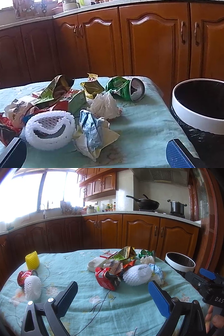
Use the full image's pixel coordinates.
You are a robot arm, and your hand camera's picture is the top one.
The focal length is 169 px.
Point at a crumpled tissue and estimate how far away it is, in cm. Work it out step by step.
Pixel: (105, 106)
Edges: (95, 96), (112, 119)
Size in pixels = sqrt((112 - 95)^2 + (119 - 96)^2) = 29 px
Actual size ≈ 5.2 cm
Depth = focal length * actual size / size in pixels = 169 * 5.2 / 29 = 30.3 cm
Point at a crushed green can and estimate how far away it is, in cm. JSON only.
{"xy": [125, 87], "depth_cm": 36.3}
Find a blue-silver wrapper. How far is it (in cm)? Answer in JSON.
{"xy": [92, 129], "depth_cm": 22.9}
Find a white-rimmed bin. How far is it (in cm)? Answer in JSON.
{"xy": [212, 119], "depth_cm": 23.3}
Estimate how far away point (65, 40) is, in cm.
153.0
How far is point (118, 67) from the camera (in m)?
1.144
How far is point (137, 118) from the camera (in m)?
0.321
